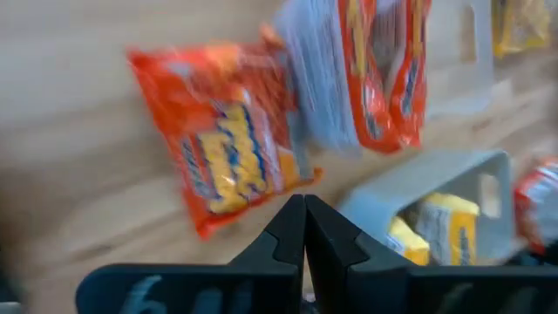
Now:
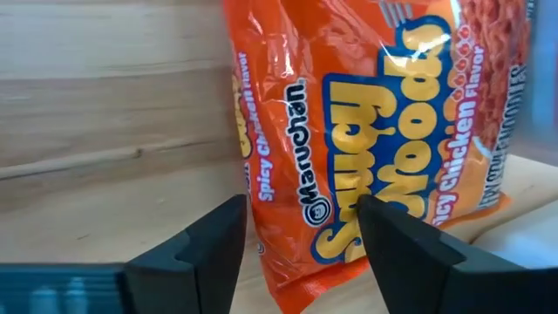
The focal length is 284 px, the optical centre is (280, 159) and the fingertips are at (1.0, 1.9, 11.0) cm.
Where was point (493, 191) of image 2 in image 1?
[305, 169]
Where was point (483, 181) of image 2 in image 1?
[295, 165]
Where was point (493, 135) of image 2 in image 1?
[288, 143]
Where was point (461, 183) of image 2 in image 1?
[282, 168]
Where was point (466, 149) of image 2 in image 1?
[276, 152]
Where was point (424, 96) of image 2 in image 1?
[243, 133]
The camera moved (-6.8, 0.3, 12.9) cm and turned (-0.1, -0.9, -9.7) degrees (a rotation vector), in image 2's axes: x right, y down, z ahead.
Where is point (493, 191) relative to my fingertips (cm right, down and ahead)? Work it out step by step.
Same point in image 1: (305, 169)
Lens distortion: small
With the camera's turn undone = (305, 169) rotated by (0.1, 0.9, 9.7) degrees = (307, 173)
Disparity in x = 307 − 493 = -186 px
Pixels from centre = 307 − 280 = 27 px
Depth = (focal length × move right − pixels from centre × move ahead) / disparity = (284 × (-6.8) − 27 × 12.9) / (-186) = (-1931.2 − 348.3) / (-186) = -2279.5 / (-186) = 12.3 cm
Right of the camera = (x − centre x) × depth / focal length = (493 − 280) × 12.3 / 284 = 9.2 cm
Down from the camera = (y − centre y) × depth / focal length = (191 − 159) × 12.3 / 284 = 1.4 cm
Offset = (right, down, depth) − fingertips = (9.2, 1.4, 12.3) − (1.0, 1.9, 11.0) = (8.2, -0.5, 1.3) cm
Would the fingertips close on that exact spot? no
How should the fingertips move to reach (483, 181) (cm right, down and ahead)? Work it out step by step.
Same point in image 1: (295, 165)
Lens distortion: small
With the camera's turn undone = (295, 165) rotated by (0.1, 0.9, 9.7) degrees = (298, 167)
Disparity in x = 298 − 483 = -185 px
Pixels from centre = 298 − 280 = 18 px
Depth = (focal length × move right − pixels from centre × move ahead) / disparity = (284 × (-6.8) − 18 × 12.9) / (-185) = (-1931.2 − 232.2) / (-185) = -2163.4 / (-185) = 11.7 cm
Right of the camera = (x − centre x) × depth / focal length = (483 − 280) × 11.7 / 284 = 8.4 cm
Down from the camera = (y − centre y) × depth / focal length = (181 − 159) × 11.7 / 284 = 0.9 cm
Offset = (right, down, depth) − fingertips = (8.4, 0.9, 11.7) − (1.0, 1.9, 11.0) = (7.4, -1.0, 0.7) cm
Would the fingertips close on that exact spot? no
